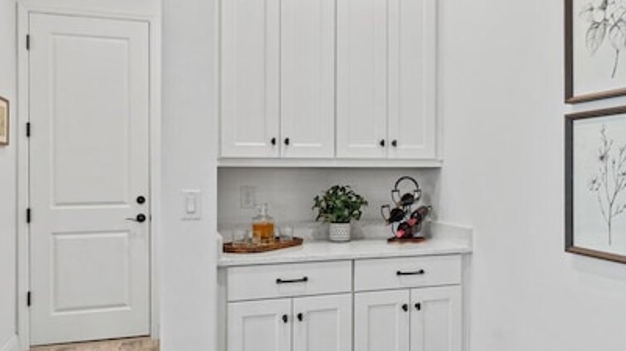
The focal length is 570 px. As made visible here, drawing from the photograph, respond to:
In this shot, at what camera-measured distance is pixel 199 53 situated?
2.46m

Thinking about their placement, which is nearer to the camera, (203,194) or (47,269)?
(203,194)

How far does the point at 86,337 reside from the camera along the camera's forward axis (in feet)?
14.1

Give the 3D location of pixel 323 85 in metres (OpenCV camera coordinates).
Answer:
(0.06, -0.47, 2.96)

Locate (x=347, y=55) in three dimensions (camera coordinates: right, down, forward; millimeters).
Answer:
(185, -627, 2988)

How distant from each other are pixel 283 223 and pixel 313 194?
237 millimetres

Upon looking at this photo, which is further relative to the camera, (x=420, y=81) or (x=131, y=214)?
(x=131, y=214)

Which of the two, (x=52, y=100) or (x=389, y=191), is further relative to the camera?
(x=52, y=100)

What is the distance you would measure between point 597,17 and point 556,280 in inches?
39.5

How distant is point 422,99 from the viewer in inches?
122

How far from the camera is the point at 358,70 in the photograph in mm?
3007

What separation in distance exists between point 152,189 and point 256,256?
1.98 m

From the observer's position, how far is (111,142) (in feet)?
14.2

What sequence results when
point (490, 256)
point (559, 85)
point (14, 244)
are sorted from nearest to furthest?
point (559, 85), point (490, 256), point (14, 244)

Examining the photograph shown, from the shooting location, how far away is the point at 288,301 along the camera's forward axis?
8.58 ft

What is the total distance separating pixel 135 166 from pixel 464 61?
258cm

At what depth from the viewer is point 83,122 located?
4275 mm

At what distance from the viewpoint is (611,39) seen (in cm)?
187

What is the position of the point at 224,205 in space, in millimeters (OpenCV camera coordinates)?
(-465, 159, 3137)

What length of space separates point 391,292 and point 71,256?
257cm

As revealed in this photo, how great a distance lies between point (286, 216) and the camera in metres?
3.23

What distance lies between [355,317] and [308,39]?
140 centimetres

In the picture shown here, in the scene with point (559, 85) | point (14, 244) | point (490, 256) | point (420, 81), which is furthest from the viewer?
point (14, 244)
